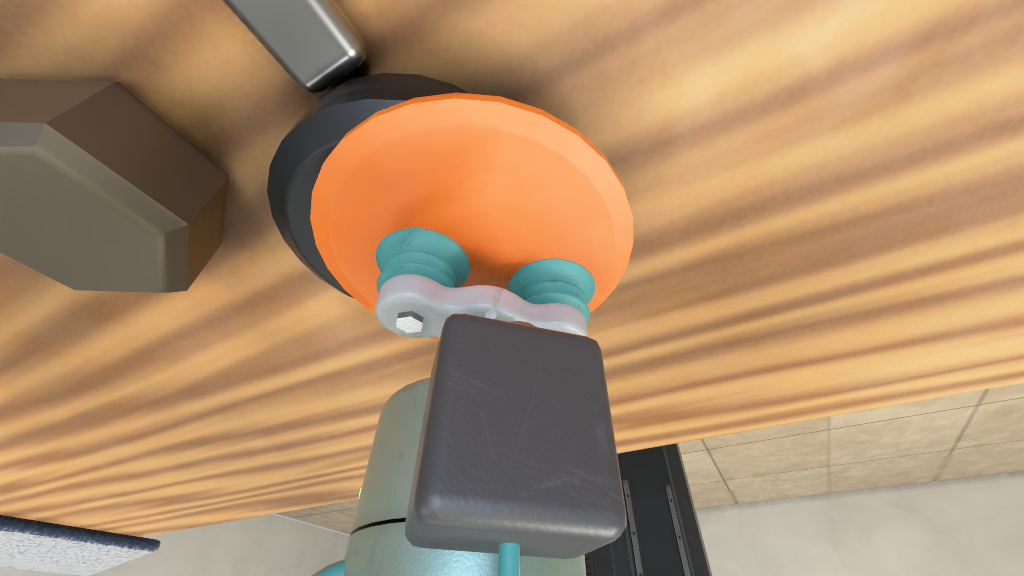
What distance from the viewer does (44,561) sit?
75.1 centimetres

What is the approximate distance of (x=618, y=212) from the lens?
5.06 inches

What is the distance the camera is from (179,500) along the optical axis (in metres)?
0.503

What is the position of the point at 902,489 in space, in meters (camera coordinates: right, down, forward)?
(2.593, 1.338, 2.719)

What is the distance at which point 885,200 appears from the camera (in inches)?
6.49

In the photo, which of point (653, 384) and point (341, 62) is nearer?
point (341, 62)

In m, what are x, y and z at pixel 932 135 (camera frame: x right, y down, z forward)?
(0.148, -0.054, 0.145)

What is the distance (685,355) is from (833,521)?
363.5cm

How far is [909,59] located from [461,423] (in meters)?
0.172

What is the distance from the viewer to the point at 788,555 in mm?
2800

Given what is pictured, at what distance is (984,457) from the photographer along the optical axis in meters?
2.365

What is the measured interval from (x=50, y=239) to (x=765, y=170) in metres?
0.253

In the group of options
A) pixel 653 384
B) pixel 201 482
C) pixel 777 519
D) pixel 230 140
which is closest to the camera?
pixel 230 140

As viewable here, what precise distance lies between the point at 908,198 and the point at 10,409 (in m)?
0.590

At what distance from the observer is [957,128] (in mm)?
143

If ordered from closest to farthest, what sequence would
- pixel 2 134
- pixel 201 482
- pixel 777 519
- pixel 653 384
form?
pixel 2 134 < pixel 653 384 < pixel 201 482 < pixel 777 519

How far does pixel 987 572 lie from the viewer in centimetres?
234.6

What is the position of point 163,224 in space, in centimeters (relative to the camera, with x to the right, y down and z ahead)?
(-11.5, -2.1, 13.5)

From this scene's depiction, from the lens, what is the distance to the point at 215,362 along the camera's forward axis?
26.5 centimetres

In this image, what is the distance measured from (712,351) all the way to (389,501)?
22.0 centimetres

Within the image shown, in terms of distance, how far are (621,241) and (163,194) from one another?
0.152 metres

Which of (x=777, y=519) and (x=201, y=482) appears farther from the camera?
(x=777, y=519)
